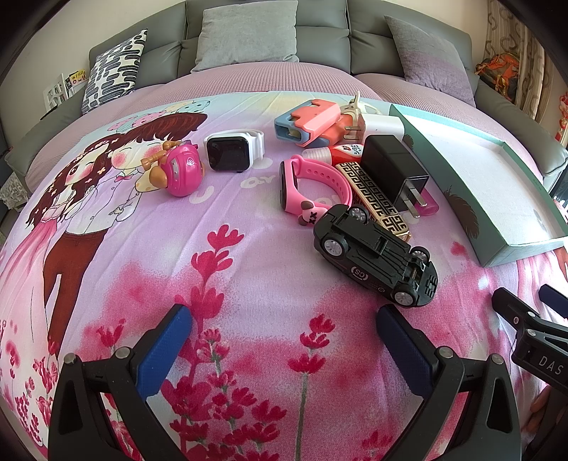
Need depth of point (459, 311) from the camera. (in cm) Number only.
9.9
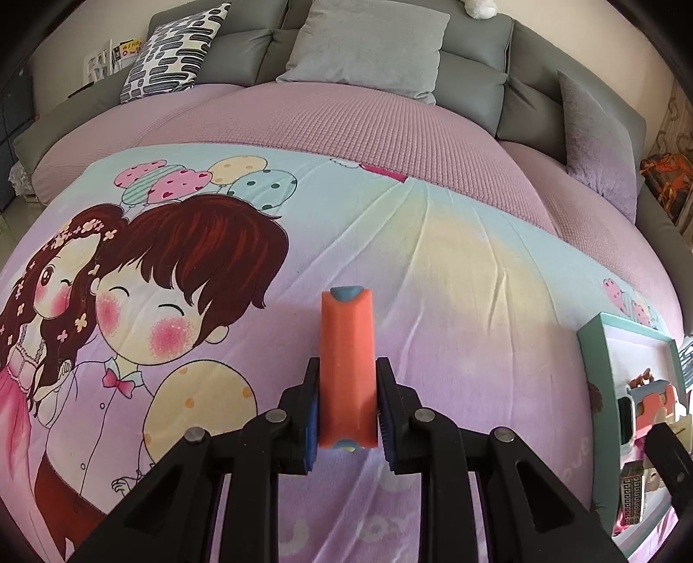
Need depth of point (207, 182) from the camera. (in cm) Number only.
20.0
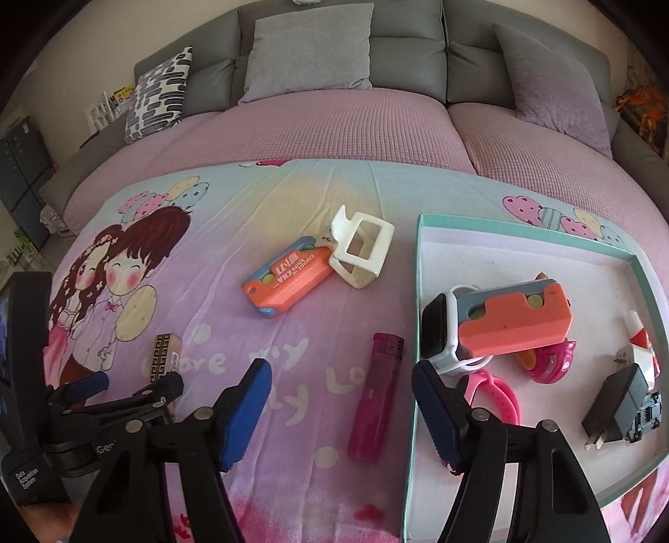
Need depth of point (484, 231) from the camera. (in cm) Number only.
18.9
